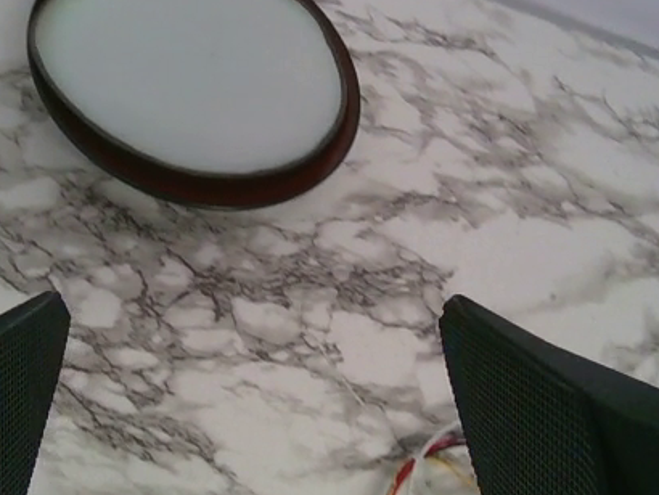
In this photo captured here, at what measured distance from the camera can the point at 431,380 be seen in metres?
0.376

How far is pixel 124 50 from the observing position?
0.348 m

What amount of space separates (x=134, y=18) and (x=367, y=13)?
0.201 metres

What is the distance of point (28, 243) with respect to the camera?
0.305 meters

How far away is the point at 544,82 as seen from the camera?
0.550m

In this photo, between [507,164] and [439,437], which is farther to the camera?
[507,164]

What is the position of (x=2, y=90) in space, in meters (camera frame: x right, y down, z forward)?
(-0.182, -0.088, 0.331)

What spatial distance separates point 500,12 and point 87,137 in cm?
40.5

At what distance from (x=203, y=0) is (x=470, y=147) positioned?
21.9cm

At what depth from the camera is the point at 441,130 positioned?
0.469 metres

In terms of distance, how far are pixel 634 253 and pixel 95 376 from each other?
1.331 feet

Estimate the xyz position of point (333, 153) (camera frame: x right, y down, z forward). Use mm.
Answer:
(2, -57, 383)

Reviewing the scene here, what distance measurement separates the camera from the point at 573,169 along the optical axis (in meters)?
0.516

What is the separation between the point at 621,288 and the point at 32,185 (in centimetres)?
40.6

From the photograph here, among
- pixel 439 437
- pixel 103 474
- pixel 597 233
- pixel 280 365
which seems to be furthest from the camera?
pixel 597 233

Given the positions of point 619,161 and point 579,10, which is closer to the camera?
point 619,161

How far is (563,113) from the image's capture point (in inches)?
21.35

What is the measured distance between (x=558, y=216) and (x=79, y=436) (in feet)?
1.200

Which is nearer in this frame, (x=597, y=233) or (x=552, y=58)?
(x=597, y=233)

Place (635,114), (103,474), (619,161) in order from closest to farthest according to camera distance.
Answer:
(103,474) < (619,161) < (635,114)

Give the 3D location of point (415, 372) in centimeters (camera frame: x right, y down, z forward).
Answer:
(4.9, 7.2, 37.4)

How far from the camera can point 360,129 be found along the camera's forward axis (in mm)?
436

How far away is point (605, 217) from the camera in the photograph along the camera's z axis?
507 millimetres
